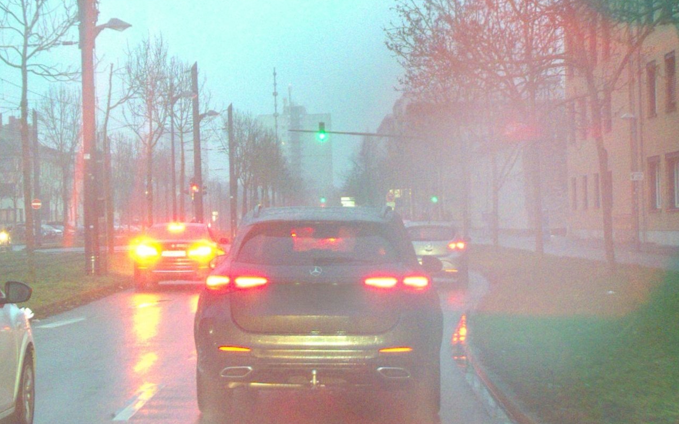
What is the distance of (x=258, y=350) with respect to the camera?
42.3 ft

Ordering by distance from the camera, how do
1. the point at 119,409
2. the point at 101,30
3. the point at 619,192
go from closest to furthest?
1. the point at 119,409
2. the point at 619,192
3. the point at 101,30

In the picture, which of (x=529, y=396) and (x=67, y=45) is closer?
(x=529, y=396)

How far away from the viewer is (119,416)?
12784mm

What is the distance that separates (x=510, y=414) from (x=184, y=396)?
230 cm

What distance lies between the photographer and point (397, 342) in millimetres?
12838

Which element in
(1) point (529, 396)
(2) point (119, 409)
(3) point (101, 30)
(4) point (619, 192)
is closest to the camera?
(2) point (119, 409)

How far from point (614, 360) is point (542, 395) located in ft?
10.2

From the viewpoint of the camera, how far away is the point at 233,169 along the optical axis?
1292cm

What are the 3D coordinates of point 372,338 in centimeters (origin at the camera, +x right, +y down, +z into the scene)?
(23, 89, 1290)

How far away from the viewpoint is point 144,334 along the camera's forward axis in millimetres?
12850

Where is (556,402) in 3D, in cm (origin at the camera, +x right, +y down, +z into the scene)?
(167, 146, 1412)

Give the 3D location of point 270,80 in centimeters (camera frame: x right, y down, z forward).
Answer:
(-49, -92, 1296)

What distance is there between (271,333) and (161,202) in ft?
3.94

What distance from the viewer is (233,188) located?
12.9 meters

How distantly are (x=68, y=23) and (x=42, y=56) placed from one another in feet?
2.96

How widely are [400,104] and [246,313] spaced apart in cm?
183

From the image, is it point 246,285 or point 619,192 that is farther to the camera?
point 619,192

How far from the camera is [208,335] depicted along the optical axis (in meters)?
12.9

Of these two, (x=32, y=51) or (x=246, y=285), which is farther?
(x=32, y=51)

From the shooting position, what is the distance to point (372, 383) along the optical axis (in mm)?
12830

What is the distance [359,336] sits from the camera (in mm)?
12894

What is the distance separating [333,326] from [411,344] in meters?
0.56
